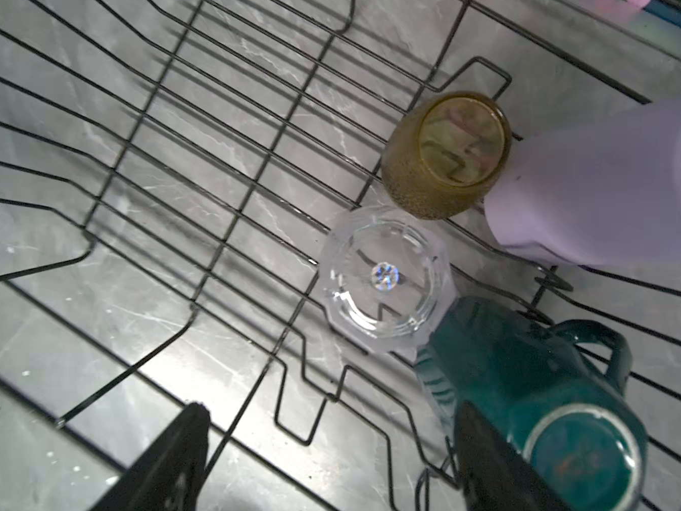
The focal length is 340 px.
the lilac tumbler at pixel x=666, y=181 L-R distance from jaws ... 125 mm to the right
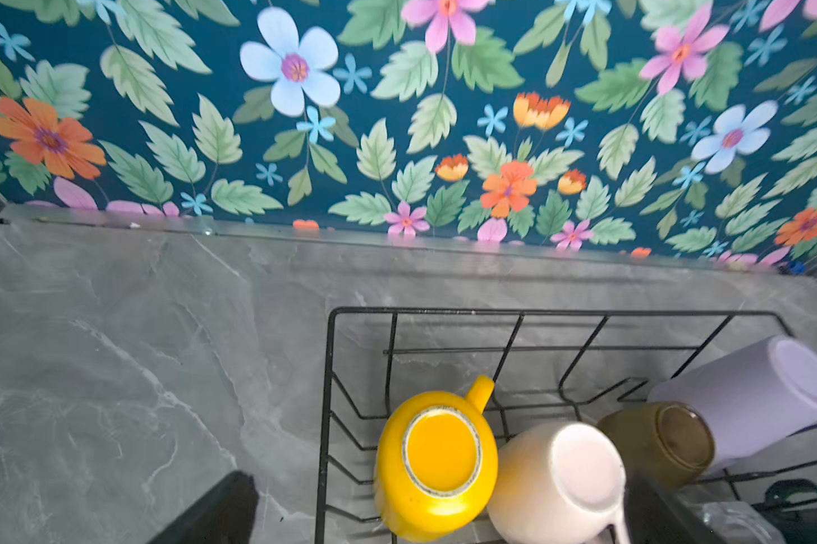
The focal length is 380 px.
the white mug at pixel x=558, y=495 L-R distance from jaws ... 76 mm to the right
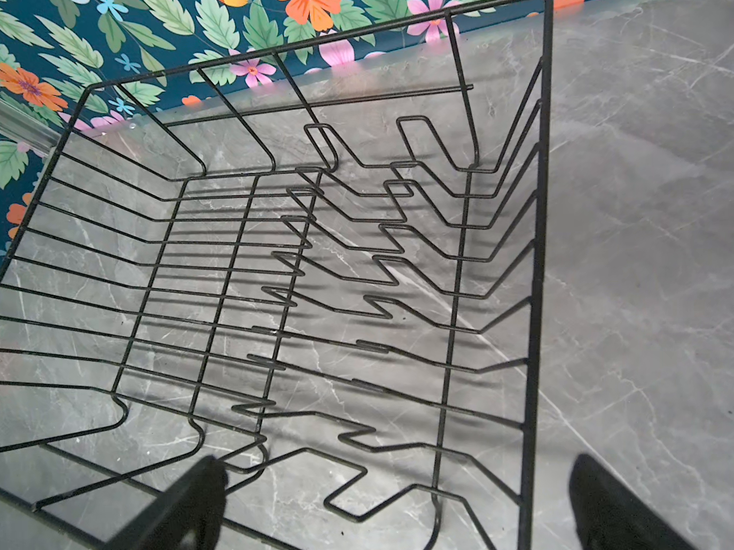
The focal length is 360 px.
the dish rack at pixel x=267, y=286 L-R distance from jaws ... 121 mm to the left
